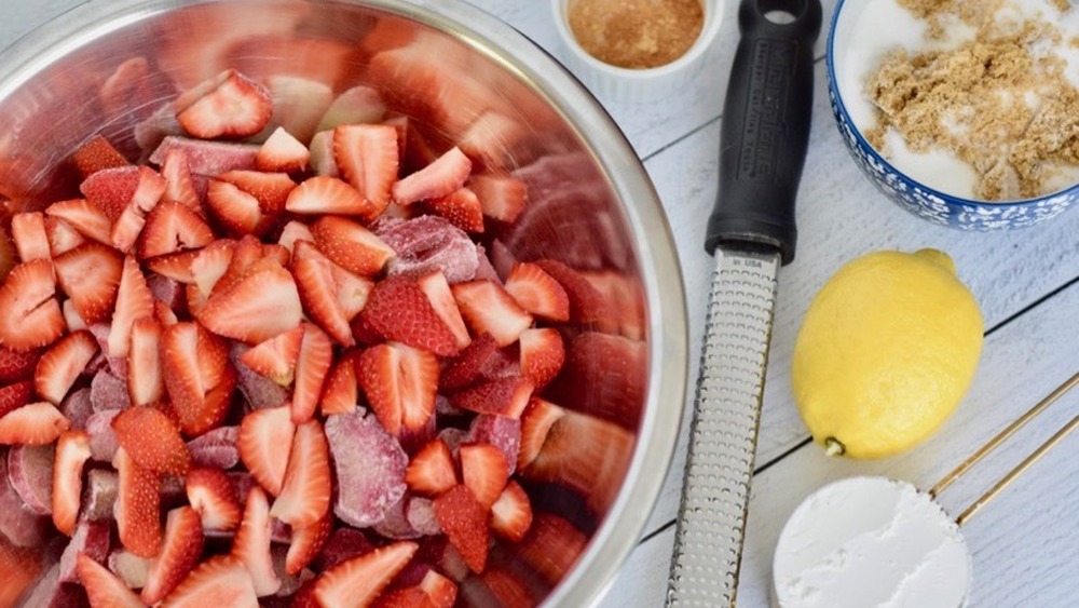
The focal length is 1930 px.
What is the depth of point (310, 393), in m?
0.686
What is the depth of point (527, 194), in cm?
73.9
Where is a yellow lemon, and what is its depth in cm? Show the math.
Position in the image: (885, 353)
Edges: (829, 453), (943, 254)
Size in the image = √((943 − 829)² + (453 − 254)²) = 229 px
Real size ≈ 8.7 cm
Distance from the camera = focal length × real size ÷ size in the image = 1930 × 8.7 ÷ 229 = 73.3 cm
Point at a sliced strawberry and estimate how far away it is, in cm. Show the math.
Position in the image: (137, 507)
Edges: (123, 448), (146, 556)
Size in the image = √((146 − 123)² + (556 − 448)²) = 110 px
Real size ≈ 3.9 cm
Distance from the camera = focal length × real size ÷ size in the image = 1930 × 3.9 ÷ 110 = 68.4 cm
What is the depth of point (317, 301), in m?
0.696
